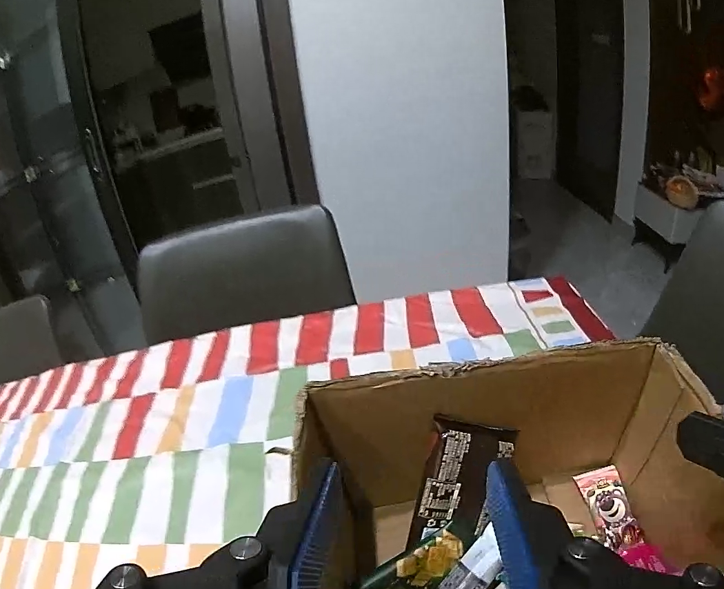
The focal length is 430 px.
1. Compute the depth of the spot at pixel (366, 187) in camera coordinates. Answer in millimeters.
Somewhere near 1267 mm.
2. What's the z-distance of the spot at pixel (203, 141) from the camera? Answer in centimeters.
Around 293.0 cm.
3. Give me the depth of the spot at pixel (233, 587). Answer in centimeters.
About 6.4 cm.
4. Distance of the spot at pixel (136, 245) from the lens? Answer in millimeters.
Estimated at 1433 mm.
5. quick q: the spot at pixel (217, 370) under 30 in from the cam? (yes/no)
Yes
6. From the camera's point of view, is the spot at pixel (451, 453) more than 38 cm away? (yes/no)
No
